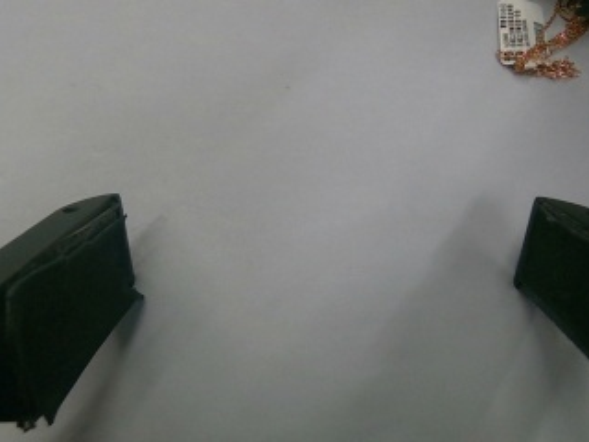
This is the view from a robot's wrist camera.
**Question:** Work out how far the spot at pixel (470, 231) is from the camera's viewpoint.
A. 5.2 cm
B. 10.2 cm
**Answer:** B

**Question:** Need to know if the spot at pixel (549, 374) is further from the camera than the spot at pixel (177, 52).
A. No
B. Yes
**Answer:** A

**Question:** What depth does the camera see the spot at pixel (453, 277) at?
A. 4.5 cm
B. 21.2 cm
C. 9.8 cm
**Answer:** C

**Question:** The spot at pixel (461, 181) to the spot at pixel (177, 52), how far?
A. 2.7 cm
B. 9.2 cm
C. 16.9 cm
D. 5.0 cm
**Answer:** B

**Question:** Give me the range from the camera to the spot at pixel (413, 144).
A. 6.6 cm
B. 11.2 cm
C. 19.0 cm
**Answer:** B

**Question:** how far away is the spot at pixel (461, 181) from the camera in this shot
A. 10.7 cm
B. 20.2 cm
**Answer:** A

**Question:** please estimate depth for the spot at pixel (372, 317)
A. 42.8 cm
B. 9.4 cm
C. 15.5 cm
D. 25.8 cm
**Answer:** B

